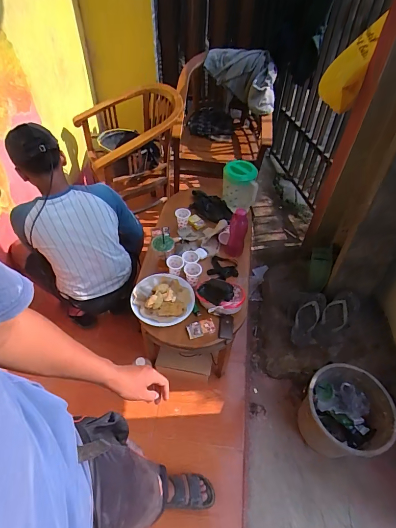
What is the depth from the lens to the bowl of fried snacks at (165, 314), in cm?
126.8
